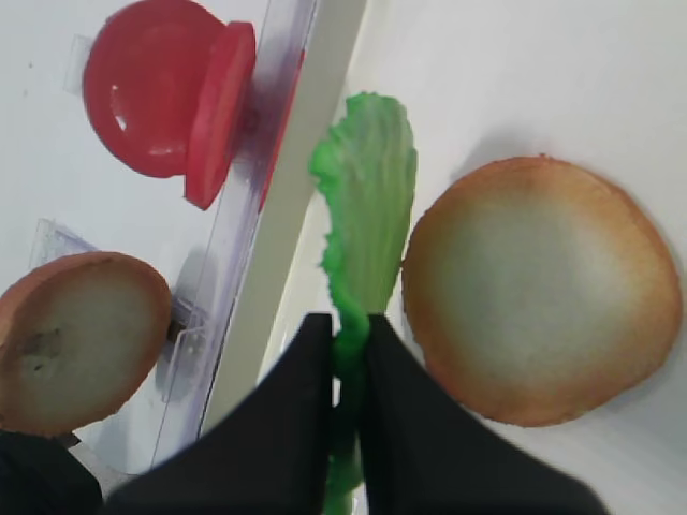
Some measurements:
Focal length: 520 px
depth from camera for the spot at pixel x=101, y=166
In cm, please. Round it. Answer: Estimated at 34 centimetres.
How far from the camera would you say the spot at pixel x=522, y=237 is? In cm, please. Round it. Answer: Roughly 19 centimetres from the viewpoint.
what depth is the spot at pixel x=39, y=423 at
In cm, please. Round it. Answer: Estimated at 24 centimetres.
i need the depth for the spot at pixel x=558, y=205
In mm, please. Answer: Somewhere near 180 millimetres.
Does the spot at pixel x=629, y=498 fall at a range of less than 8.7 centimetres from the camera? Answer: no
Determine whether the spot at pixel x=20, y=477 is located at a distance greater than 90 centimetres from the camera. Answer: no
